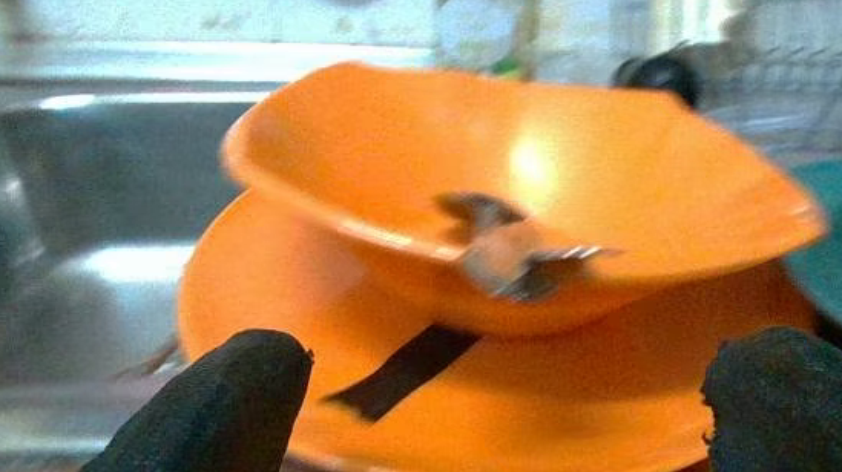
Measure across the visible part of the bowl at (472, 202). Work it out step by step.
Real size: about 15.1 cm
Edge pixels: (236, 180), (816, 236)
Size in the image = sqrt((816 - 236)^2 + (236 - 180)^2) = 583 px
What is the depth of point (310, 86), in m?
0.258
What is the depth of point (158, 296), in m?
0.516
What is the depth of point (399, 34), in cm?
58.0
